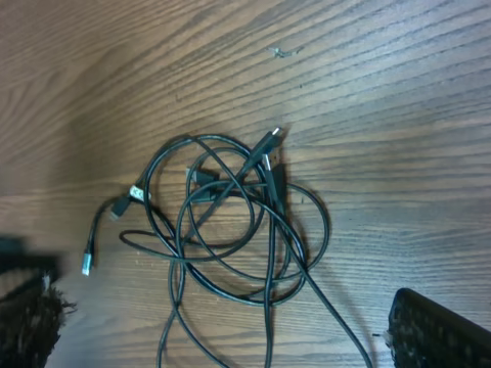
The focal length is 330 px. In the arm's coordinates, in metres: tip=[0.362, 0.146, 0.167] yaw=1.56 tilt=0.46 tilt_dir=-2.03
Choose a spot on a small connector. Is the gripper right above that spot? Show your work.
Small connector: pixel (86, 266)
Where the gripper would land: (325, 180)
Gap right in the picture ≈ -0.258 m
Gap up in the picture ≈ -0.126 m
Picture right, in the arm's axes = (cos(yaw), sin(yaw)) = (cos(1.56), sin(1.56)) = (0.011, 1.000)
Picture up, in the arm's axes = (-sin(yaw), cos(yaw)) = (-1.000, 0.011)
Move = gap right · picture right + gap up · picture up = -0.258 · (0.011, 1.000) + (-0.126) · (-1.000, 0.011) = (0.123, -0.259) m
Goal = tip + move = (0.362, 0.146) + (0.123, -0.259) = (0.485, -0.113) m
Length of the move = √(0.123² + (-0.259)²) = 0.287 m
Lined up (within 0.02 m)? 0.287 ≥ 0.02, so no
